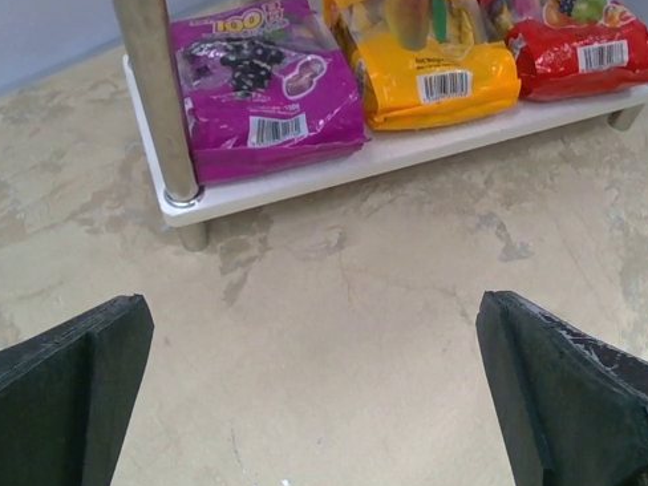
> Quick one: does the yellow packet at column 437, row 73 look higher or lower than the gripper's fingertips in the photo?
higher
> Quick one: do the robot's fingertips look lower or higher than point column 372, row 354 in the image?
higher
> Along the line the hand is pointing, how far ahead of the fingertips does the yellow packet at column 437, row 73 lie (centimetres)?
about 29.9 centimetres
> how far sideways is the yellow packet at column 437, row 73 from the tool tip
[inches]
3.2 inches to the right
